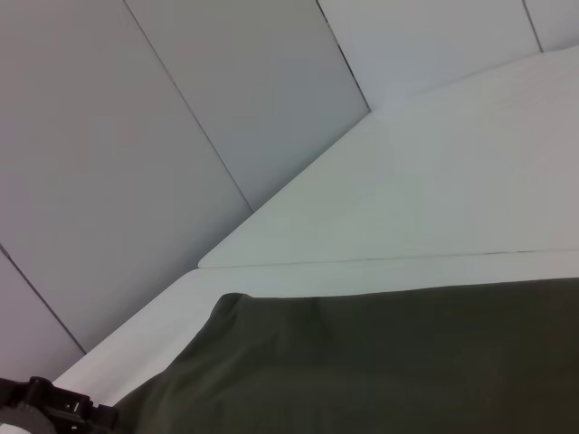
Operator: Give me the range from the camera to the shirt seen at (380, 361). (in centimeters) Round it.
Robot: about 43 cm
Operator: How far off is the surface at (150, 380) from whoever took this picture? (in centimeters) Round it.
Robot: about 62 cm
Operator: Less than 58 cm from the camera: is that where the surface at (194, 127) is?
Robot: no
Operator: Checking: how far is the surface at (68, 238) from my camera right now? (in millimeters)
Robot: about 866 mm
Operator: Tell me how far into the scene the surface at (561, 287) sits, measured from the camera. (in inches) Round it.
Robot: about 16 in
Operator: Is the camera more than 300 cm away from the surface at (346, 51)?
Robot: no
